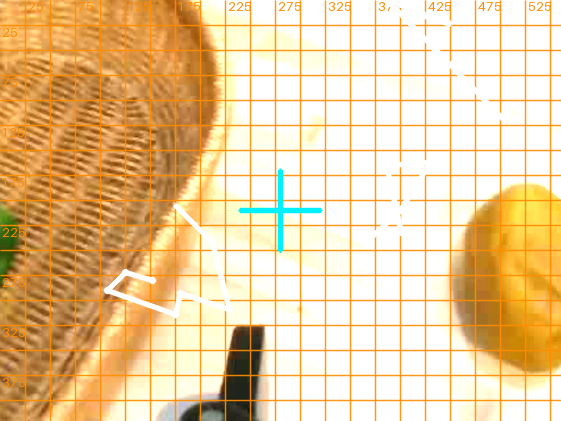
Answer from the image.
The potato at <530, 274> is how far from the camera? 397 mm.
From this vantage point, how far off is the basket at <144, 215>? 480 mm.
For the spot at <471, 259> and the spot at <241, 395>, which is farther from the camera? The spot at <471, 259>.
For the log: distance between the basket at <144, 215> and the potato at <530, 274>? 209 mm.
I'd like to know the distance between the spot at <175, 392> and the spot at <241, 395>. 304 mm.
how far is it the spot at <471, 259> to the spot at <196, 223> 153 mm.
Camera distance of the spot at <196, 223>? 484 mm.
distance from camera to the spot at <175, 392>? 437 mm.
